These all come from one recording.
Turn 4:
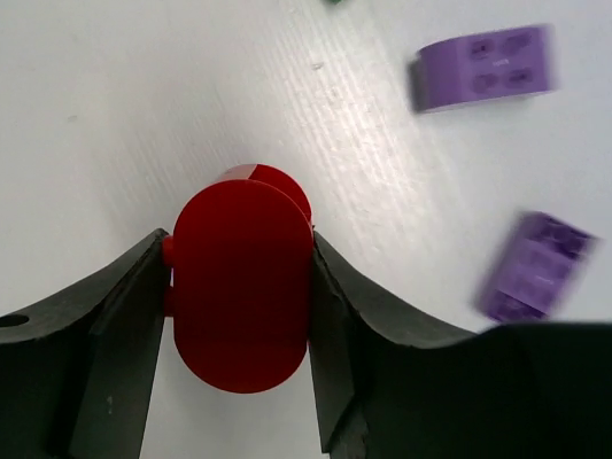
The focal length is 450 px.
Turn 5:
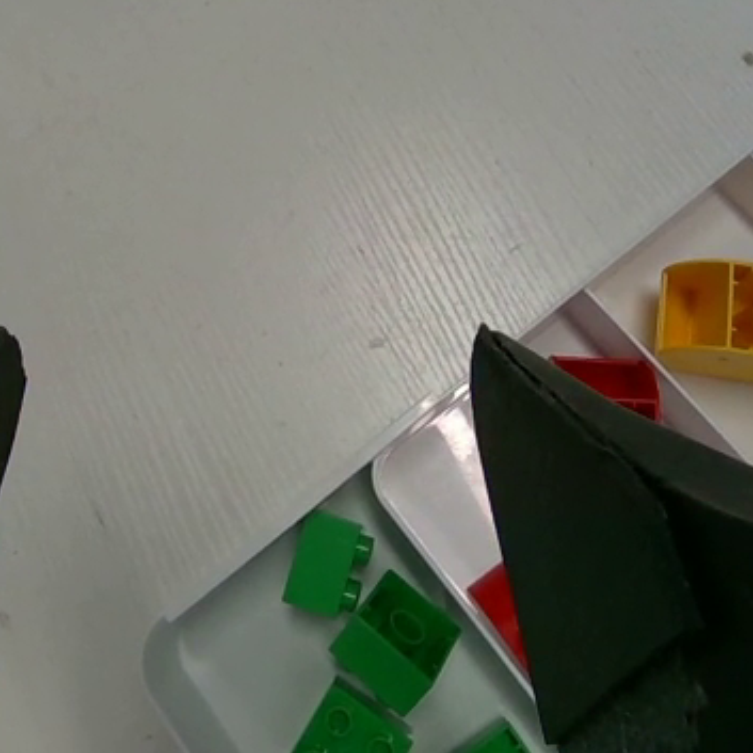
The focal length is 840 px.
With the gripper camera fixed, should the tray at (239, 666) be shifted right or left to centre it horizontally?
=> Right.
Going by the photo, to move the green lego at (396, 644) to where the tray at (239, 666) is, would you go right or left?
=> Left.
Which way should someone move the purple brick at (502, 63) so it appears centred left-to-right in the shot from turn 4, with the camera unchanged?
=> Left.
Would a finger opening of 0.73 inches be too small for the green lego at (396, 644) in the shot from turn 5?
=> Yes.
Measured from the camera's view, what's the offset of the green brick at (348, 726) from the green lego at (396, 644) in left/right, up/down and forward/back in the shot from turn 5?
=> Left 1 inch / down 1 inch / back 0 inches.
